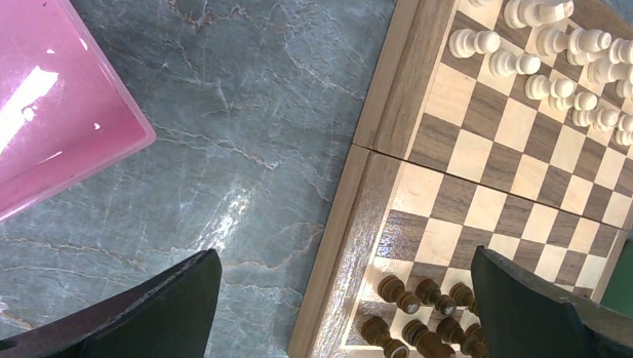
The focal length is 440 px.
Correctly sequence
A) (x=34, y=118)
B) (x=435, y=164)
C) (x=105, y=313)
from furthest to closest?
(x=435, y=164), (x=34, y=118), (x=105, y=313)

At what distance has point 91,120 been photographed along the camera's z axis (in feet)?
0.68

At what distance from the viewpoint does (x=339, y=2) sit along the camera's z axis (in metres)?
0.24

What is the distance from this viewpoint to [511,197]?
0.975 ft

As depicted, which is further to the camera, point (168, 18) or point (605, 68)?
point (605, 68)

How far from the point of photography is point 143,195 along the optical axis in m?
0.23

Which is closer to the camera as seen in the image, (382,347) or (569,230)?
(382,347)

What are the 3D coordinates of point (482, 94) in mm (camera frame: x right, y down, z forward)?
(102, -51, 266)

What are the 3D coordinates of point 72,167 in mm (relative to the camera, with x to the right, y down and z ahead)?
(-90, -4, 170)

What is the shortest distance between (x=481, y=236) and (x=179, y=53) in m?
0.22

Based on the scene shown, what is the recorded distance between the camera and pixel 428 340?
271 millimetres

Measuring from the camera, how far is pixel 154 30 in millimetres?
211

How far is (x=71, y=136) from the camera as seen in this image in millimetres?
204

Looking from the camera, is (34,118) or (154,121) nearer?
(34,118)

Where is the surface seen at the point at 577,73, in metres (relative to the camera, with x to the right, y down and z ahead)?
(0.181, -0.074, 0.297)

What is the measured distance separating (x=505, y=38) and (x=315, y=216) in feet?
0.52

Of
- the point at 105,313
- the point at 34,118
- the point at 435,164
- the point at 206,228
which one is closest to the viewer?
the point at 105,313

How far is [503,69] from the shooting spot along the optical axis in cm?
26.2

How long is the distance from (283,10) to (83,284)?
169 mm

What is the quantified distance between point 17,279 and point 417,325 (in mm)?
222

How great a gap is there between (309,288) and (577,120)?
22.3cm

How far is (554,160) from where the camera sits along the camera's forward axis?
307mm

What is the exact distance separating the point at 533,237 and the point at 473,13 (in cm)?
17.0
